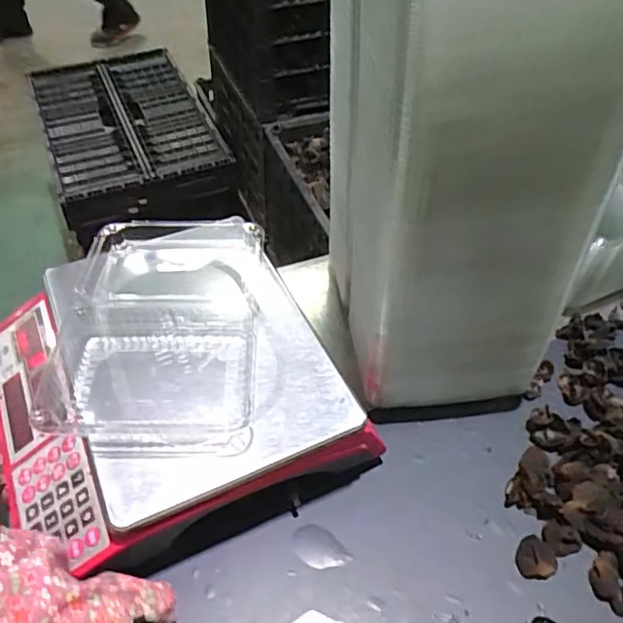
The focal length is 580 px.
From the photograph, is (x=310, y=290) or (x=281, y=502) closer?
(x=281, y=502)

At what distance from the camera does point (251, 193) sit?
1.304 metres

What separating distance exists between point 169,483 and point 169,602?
0.280 ft

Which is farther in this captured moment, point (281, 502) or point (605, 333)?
point (605, 333)

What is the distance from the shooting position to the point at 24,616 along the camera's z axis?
359mm

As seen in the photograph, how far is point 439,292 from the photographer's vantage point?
0.493m

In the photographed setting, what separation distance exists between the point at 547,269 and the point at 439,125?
0.581 feet

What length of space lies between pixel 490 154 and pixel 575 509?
0.338m

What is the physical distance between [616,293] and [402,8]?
540mm

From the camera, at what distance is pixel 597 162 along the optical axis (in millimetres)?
396

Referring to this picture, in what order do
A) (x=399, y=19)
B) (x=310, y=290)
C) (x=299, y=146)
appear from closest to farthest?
(x=399, y=19), (x=310, y=290), (x=299, y=146)

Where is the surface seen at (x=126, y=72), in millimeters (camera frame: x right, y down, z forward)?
(-543, -702, 1689)

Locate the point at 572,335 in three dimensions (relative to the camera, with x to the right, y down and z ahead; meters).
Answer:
(0.304, 0.028, 0.685)

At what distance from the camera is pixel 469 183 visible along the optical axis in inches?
15.79

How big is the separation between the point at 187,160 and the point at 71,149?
329 mm

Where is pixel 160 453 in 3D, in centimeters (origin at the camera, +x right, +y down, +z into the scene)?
(-12.3, 11.5, 47.0)

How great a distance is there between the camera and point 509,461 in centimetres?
59.3

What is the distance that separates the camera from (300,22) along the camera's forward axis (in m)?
0.984

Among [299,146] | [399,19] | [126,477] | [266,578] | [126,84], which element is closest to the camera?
[399,19]

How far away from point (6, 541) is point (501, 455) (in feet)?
1.481

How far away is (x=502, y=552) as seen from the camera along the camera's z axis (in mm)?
534

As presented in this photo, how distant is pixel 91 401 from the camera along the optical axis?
501 mm
